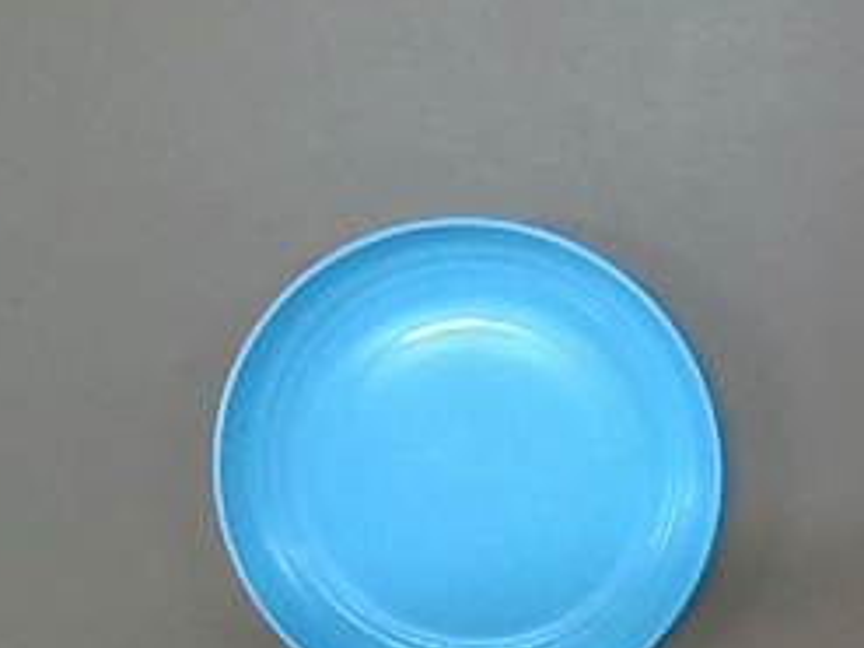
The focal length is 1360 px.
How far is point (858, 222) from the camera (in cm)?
53.4
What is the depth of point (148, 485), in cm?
55.4
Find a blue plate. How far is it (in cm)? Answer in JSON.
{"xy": [470, 471], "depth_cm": 54.4}
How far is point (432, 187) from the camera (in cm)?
53.4
